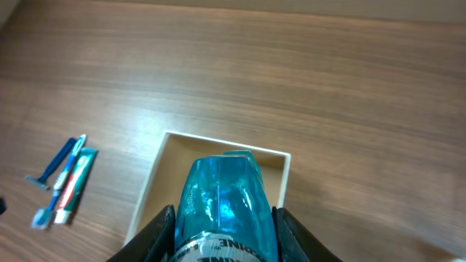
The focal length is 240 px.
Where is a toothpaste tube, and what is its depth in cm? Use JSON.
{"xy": [71, 195], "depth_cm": 43.6}
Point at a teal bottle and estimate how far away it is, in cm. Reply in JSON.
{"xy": [223, 228], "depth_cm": 7.7}
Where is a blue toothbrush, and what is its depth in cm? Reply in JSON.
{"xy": [42, 217], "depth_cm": 43.5}
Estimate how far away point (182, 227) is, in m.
0.082
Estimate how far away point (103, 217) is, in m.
0.427
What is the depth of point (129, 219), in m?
0.417
